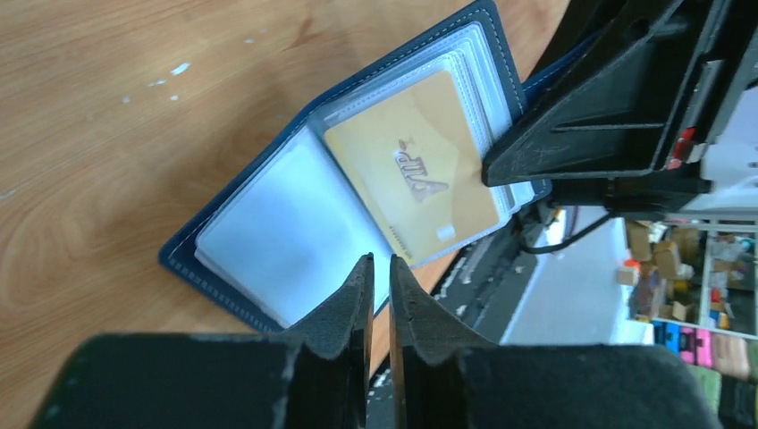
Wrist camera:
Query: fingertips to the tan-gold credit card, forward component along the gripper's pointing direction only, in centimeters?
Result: The tan-gold credit card: 4.7 cm.
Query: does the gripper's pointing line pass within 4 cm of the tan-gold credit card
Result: Yes.
